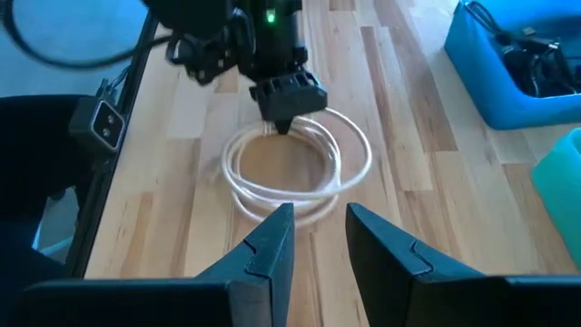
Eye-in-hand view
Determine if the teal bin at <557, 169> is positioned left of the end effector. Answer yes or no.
no
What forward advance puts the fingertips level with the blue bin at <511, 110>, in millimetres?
~238 mm
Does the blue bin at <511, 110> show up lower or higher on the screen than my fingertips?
higher
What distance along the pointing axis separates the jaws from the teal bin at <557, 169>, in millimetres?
~181 mm
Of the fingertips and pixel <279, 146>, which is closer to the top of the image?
pixel <279, 146>
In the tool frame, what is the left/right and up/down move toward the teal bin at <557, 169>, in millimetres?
right by 256 mm and down by 54 mm
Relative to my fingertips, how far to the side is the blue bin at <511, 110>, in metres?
right by 0.234 m
